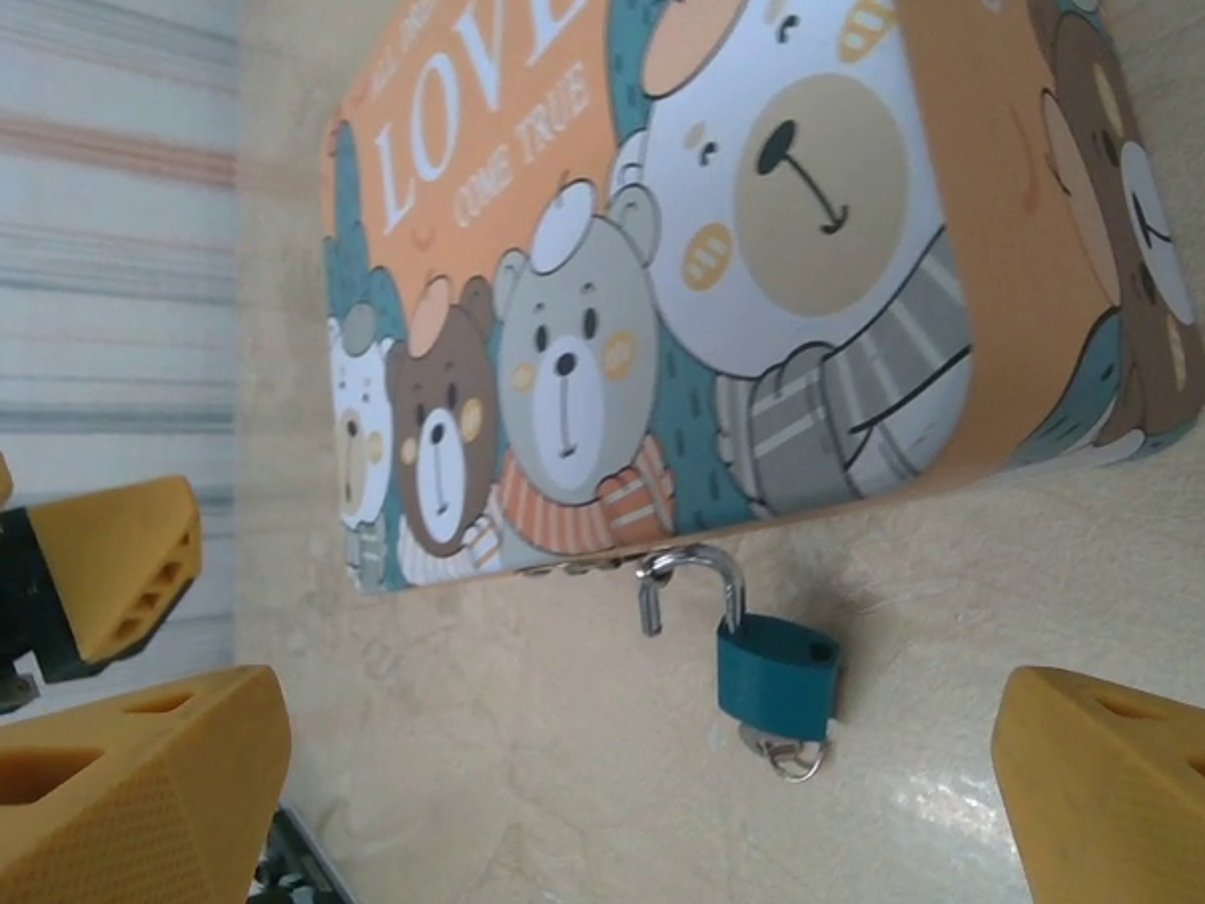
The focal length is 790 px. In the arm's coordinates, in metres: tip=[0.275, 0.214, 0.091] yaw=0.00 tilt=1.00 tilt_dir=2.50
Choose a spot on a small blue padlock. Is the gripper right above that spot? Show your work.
Small blue padlock: at (779, 665)
Going straight down, the gripper lands at: (985, 622)
Offset right in the image: about -0.034 m
Offset up in the image: about -0.011 m
Image right, in the arm's axes = (cos(yaw), sin(yaw)) = (cos(0.00), sin(0.00)) = (1.000, 0.000)
Image up, in the arm's axes = (-sin(yaw), cos(yaw)) = (0.000, 1.000)
Move = offset right * image right + offset up * image up = -0.034 * (1.000, 0.000) + (-0.011) * (0.000, 1.000) = (-0.034, -0.011) m
New position = tip + move = (0.275, 0.214) + (-0.034, -0.011) = (0.241, 0.203) m
Distance to move = sqrt((-0.034)^2 + (-0.011)^2) = 0.036 m
Lined up (within 0.02 m)? 0.036 >= 0.02, so no
